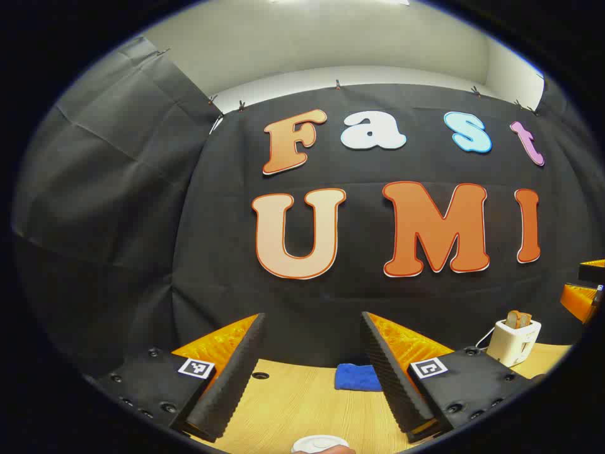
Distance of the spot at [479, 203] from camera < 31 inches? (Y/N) Y
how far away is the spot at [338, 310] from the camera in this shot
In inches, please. 22.3
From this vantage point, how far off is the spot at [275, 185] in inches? 27.8
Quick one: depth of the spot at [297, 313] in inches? 23.4
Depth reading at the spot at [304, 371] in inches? 20.9
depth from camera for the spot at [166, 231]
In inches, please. 24.9
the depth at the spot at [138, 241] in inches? 19.9
